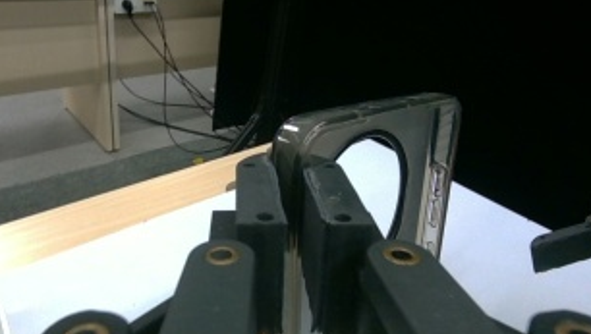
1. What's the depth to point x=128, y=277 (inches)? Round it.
14 in
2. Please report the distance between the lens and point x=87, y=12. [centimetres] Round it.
142 cm
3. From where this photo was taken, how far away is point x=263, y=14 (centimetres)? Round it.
145 cm
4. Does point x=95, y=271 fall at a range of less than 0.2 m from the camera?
no
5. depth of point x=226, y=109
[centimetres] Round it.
166 cm
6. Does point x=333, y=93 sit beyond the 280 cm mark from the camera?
no
